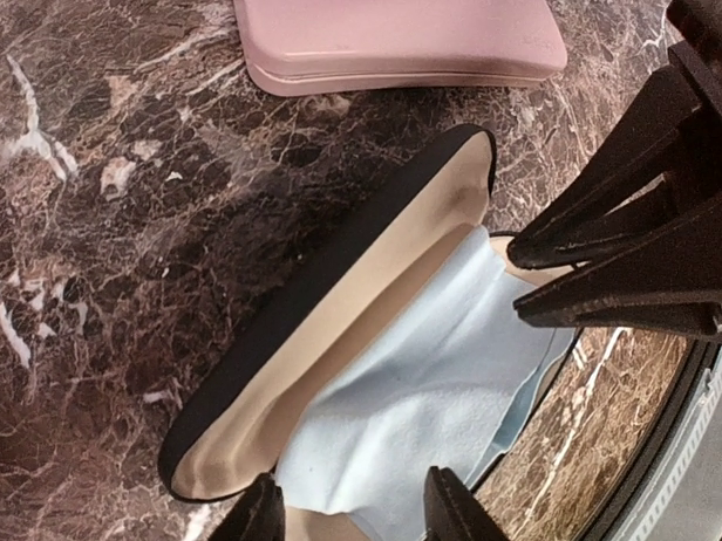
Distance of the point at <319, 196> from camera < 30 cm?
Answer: yes
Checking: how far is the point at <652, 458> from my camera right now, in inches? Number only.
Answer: 9.7
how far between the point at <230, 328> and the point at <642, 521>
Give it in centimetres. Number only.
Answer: 36.9
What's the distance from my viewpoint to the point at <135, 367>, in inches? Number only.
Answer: 5.0
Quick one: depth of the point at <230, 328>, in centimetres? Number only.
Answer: 14.1
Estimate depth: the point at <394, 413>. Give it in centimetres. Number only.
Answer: 12.5
